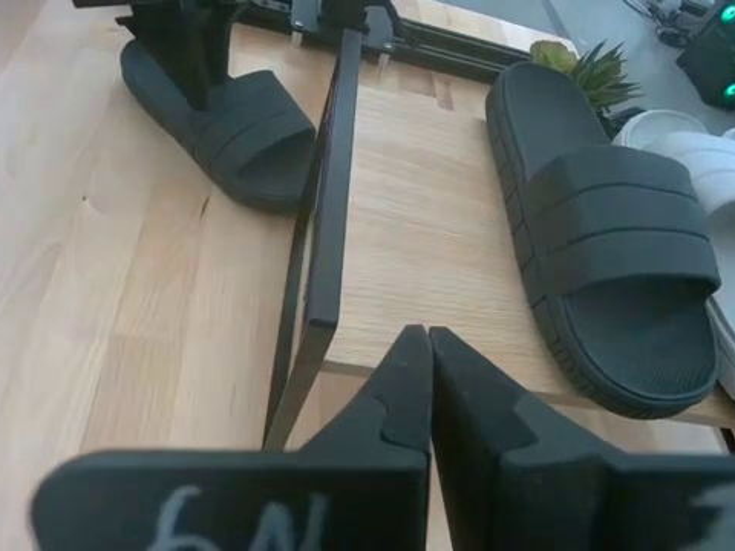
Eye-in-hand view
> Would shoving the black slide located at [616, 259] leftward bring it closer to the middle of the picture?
yes
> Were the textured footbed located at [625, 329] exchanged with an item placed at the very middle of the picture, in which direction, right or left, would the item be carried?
right
